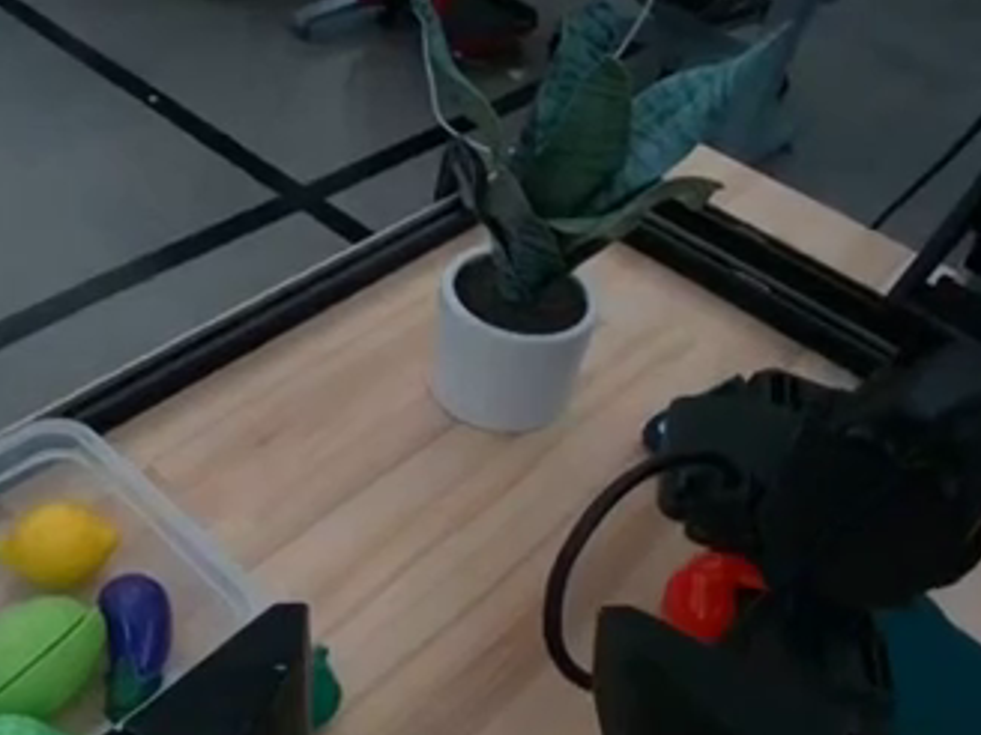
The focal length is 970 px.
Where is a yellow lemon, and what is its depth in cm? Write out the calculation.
Pixel: (58, 542)
Edge pixels: (22, 520), (96, 570)
Span in the image = √((96 - 22)² + (570 - 520)²) = 89 px
Real span ≈ 4.4 cm
Distance from the camera = focal length · real span / span in the image = 970 · 4.4 / 89 = 48.0 cm
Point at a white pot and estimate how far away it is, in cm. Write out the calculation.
Pixel: (503, 371)
Edge pixels: (441, 324), (577, 370)
Span in the image = √((577 - 441)² + (370 - 324)²) = 144 px
Real span ≈ 8.7 cm
Distance from the camera = focal length · real span / span in the image = 970 · 8.7 / 144 = 58.6 cm
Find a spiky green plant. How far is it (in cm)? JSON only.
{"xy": [563, 186], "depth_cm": 50.6}
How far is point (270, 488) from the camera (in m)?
0.560
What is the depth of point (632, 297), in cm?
72.0
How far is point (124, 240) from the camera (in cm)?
215.5
